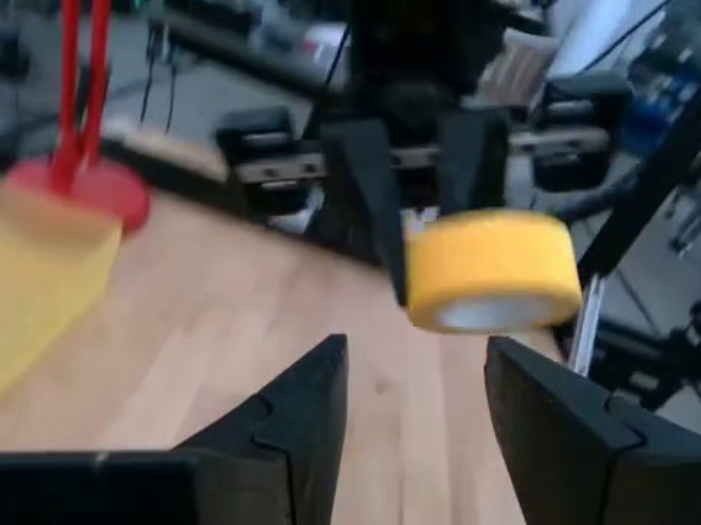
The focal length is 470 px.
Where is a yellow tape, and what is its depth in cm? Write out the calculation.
Position in the image: (491, 263)
Edges: (408, 274), (576, 269)
Span in pixels = √((576 - 408)² + (274 - 269)²) = 168 px
Actual span ≈ 5.5 cm
Distance from the camera = focal length · actual span / span in pixels = 470 · 5.5 / 168 = 15.4 cm
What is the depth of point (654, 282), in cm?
350.5
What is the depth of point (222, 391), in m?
0.414
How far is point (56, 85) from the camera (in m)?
2.143
